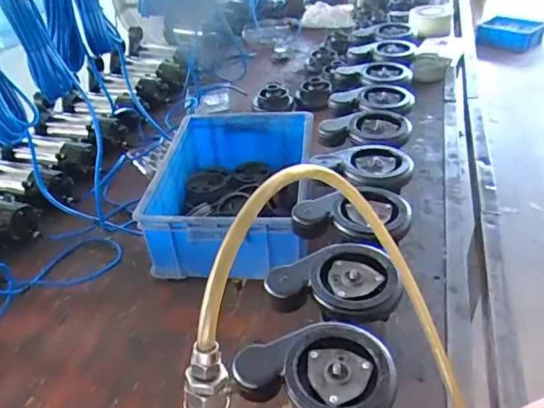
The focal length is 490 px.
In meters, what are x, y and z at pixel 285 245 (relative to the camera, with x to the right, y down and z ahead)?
(0.022, 0.068, 0.808)

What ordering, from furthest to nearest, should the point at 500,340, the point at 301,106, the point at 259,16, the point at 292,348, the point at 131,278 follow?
the point at 259,16 > the point at 301,106 > the point at 131,278 > the point at 500,340 > the point at 292,348

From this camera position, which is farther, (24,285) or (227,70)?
(227,70)

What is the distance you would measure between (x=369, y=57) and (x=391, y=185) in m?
0.577

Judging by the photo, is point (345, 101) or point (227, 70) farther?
point (227, 70)

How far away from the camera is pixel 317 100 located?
4.835 feet

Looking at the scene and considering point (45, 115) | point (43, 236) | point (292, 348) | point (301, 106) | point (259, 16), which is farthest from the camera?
point (259, 16)

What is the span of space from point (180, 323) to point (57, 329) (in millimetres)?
206

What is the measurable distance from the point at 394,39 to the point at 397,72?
23.8cm

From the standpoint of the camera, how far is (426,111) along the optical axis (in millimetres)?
1359

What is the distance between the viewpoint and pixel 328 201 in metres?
0.755

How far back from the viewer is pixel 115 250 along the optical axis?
98.3cm

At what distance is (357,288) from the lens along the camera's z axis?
0.616m

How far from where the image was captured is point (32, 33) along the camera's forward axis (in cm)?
74.2

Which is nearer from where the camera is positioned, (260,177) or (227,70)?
(260,177)

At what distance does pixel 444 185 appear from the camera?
1.120 metres

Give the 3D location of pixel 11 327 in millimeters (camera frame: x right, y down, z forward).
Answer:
(-450, 214, 819)

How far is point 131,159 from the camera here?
48.42 inches

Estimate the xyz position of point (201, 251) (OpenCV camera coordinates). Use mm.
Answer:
(-124, 83, 848)

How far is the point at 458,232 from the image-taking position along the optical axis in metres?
1.002

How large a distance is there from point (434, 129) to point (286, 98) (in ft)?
1.389

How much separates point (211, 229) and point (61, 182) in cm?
49.5

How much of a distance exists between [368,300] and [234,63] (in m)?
1.331
